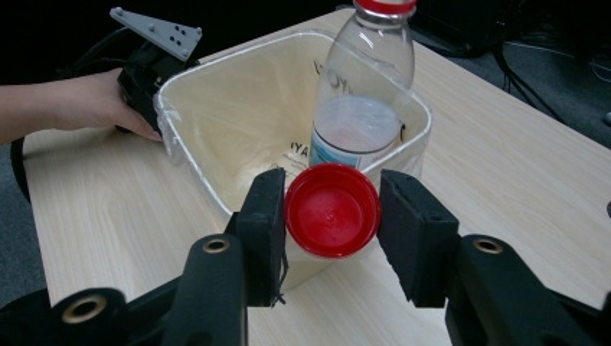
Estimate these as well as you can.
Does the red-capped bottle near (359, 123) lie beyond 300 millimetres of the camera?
nope
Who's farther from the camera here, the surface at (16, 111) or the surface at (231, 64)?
the surface at (16, 111)
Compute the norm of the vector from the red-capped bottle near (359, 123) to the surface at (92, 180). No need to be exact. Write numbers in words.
three hundred twenty-eight millimetres
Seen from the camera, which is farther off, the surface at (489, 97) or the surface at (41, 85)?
the surface at (489, 97)
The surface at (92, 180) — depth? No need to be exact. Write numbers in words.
three hundred sixty-two millimetres
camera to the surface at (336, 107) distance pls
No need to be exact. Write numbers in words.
one hundred ninety-eight millimetres
